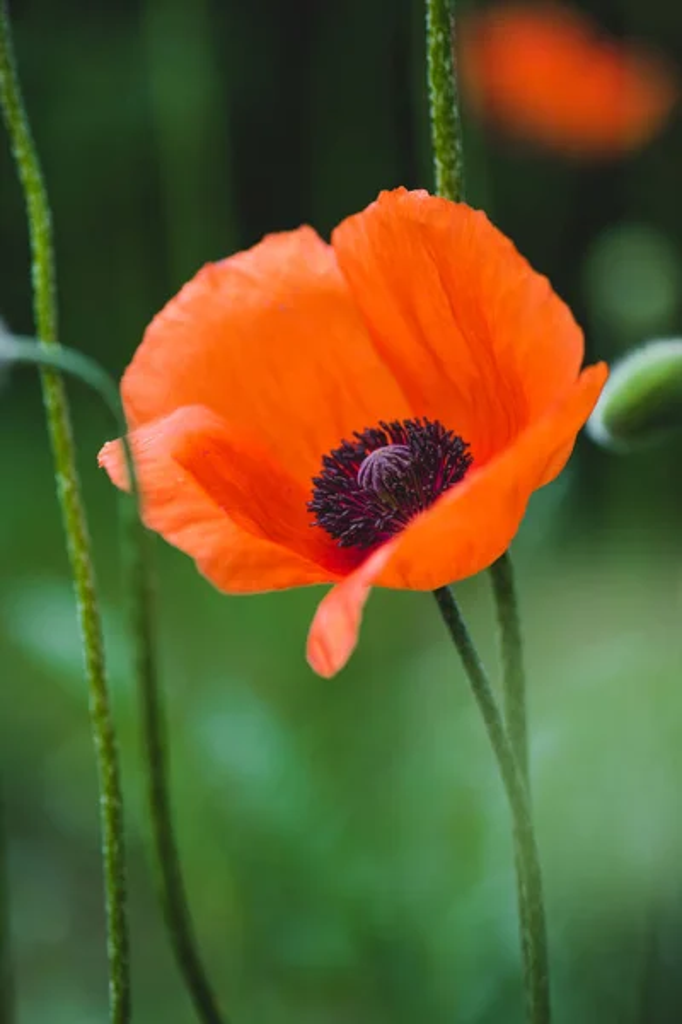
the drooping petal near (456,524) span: 63 mm
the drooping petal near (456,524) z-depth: 349 mm
